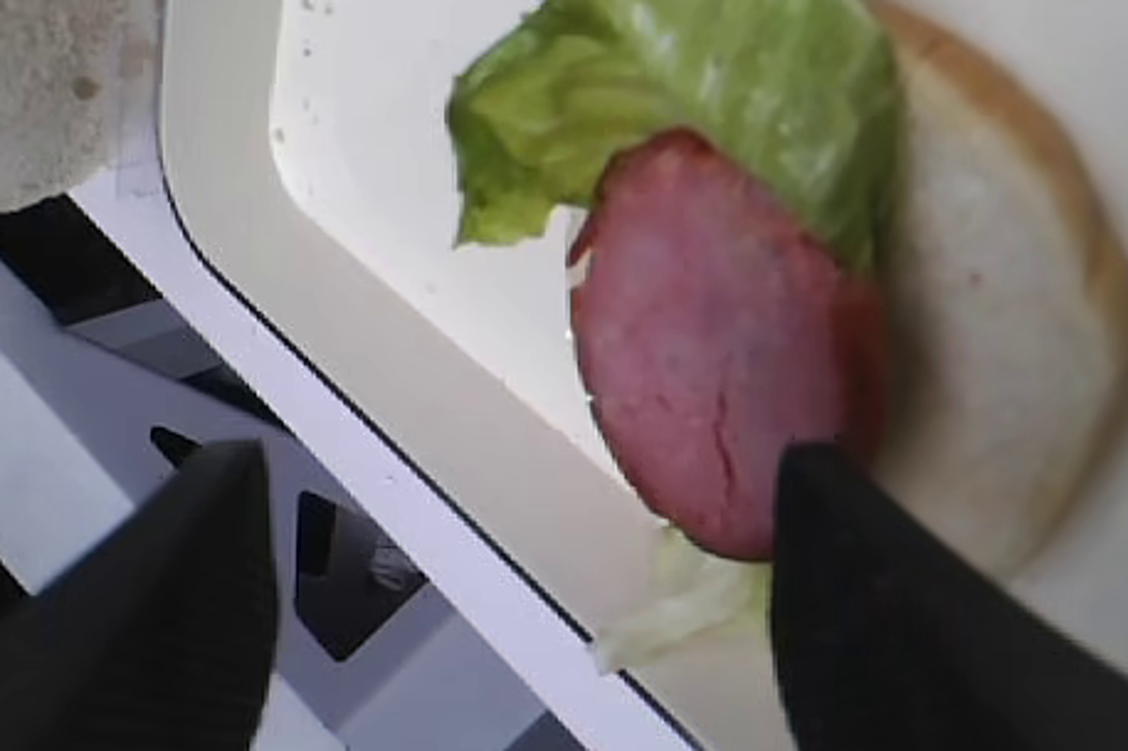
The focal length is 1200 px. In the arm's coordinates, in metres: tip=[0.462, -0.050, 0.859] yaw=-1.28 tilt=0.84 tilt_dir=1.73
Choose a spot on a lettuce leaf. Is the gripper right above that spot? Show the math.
Lettuce leaf: pixel (729, 33)
Going straight down, the gripper lands at: (828, 388)
Offset right in the image ≈ -0.014 m
Offset up in the image ≈ 0.045 m
Image right, in the arm's axes = (cos(yaw), sin(yaw)) = (cos(-1.28), sin(-1.28)) = (0.287, -0.958)
Image up, in the arm's axes = (-sin(yaw), cos(yaw)) = (0.958, 0.287)
Move = offset right × image right + offset up × image up = -0.014 × (0.287, -0.958) + 0.045 × (0.958, 0.287) = (0.039, 0.026) m
Goal = tip + move = (0.462, -0.050) + (0.039, 0.026) = (0.501, -0.024) m
Distance to move = √(0.039² + 0.026²) = 0.047 m
Lined up (within 0.02 m)? 0.047 ≥ 0.02, so no
